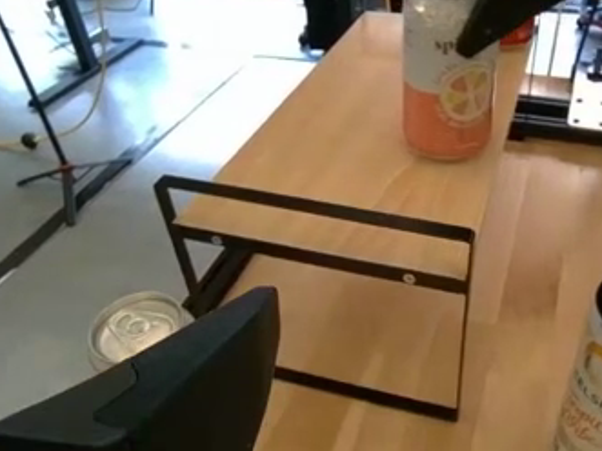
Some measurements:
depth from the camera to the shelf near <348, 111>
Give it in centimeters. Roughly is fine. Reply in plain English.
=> The distance between the lens and the shelf near <348, 111> is 49 cm.
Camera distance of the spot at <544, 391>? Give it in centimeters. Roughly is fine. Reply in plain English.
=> The spot at <544, 391> has a depth from the camera of 43 cm.
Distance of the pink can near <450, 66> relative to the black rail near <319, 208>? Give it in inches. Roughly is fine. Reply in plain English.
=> The Euclidean distance from the black rail near <319, 208> to the pink can near <450, 66> measures 5 in.
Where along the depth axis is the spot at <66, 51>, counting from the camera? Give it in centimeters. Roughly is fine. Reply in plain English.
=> The spot at <66, 51> is at a depth of 322 cm.
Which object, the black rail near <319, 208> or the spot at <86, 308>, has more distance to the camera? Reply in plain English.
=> For the black rail near <319, 208> versus the spot at <86, 308>, the deeper object is the spot at <86, 308>.
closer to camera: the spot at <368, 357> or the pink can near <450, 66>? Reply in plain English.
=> Out of the spot at <368, 357> and the pink can near <450, 66>, closest to the camera is the pink can near <450, 66>.
